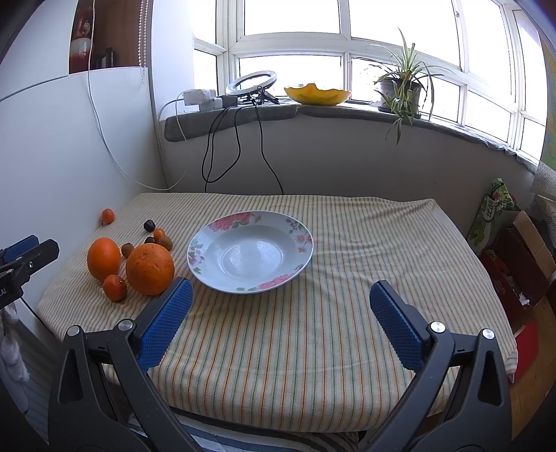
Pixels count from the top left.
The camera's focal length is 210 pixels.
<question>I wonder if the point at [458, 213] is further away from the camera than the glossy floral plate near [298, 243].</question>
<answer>yes</answer>
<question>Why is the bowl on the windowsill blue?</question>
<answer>The bowl on the windowsill isn't blue; it is yellow.</answer>
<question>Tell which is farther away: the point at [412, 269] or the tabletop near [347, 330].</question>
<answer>Probably the point at [412, 269].</answer>
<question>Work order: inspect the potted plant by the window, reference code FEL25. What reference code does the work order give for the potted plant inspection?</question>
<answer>The work order gives the reference code FEL25.</answer>
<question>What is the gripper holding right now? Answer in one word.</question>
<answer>Nothing</answer>
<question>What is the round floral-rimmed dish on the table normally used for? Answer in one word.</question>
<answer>Serving</answer>
